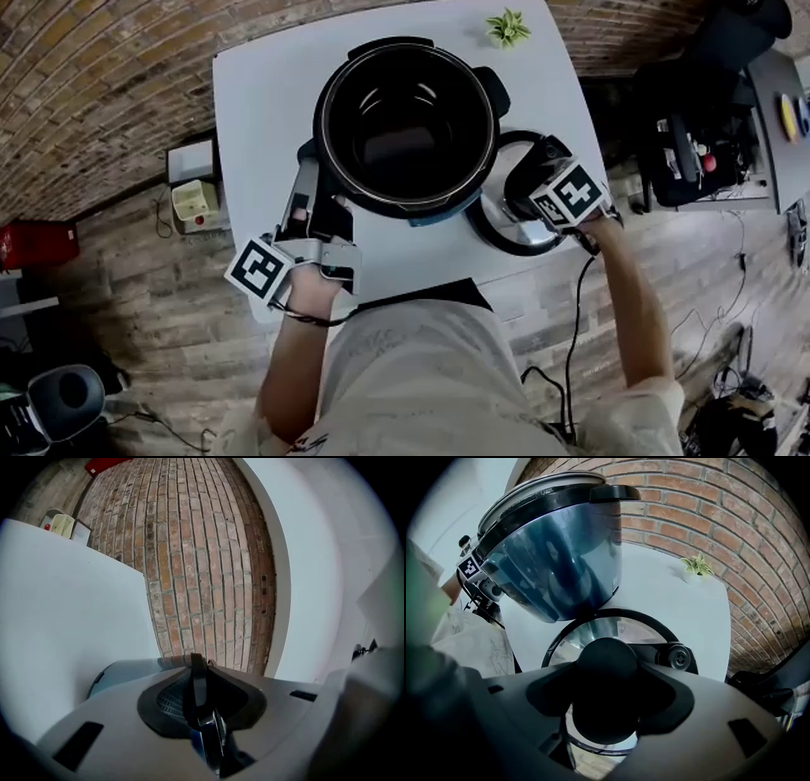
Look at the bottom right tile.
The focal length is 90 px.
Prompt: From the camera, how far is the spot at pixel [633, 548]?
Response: 0.345 m.

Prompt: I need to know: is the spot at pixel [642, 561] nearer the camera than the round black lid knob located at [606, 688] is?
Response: No.

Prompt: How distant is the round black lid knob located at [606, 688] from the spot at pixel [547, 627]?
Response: 0.187 m.

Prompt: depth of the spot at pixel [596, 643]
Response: 0.098 m.

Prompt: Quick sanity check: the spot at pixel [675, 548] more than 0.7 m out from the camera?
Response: No.

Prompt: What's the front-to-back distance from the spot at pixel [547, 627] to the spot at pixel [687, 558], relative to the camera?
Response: 0.076 m.

